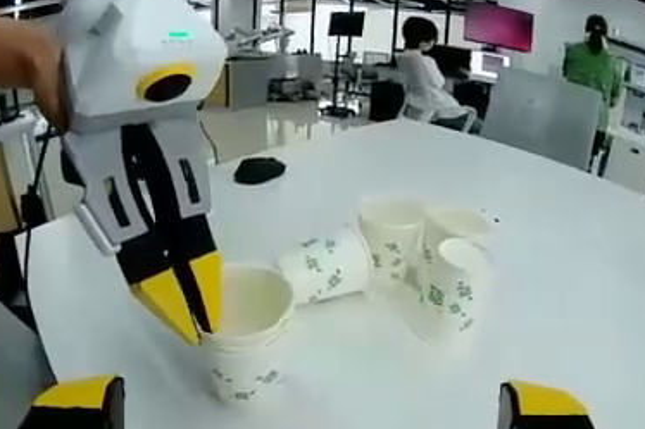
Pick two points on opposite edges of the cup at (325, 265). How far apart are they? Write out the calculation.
Actual span ≈ 5.9 cm
Edge pixels: (316, 239), (336, 296)
Span in pixels = √((336 - 316)² + (296 - 239)²) = 60 px
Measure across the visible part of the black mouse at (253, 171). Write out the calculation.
Actual span ≈ 8.8 cm
Edge pixels: (235, 171), (283, 171)
Span in pixels = 283 - 235 = 48 px
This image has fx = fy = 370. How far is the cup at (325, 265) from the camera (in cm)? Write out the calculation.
Distance from the camera = focal length × actual span / span in pixels = 370 × 5.9 / 60 = 36.4 cm
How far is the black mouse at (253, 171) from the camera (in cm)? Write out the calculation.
Distance from the camera = focal length × actual span / span in pixels = 370 × 8.8 / 48 = 67.8 cm
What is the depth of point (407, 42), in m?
2.200
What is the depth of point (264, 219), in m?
0.519
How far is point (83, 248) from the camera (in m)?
0.429
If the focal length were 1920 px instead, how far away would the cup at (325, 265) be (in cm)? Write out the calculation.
Distance from the camera = focal length × actual span / span in pixels = 1920 × 5.9 / 60 = 188.8 cm
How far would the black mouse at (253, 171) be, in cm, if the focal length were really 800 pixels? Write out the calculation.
Distance from the camera = focal length × actual span / span in pixels = 800 × 8.8 / 48 = 146.7 cm
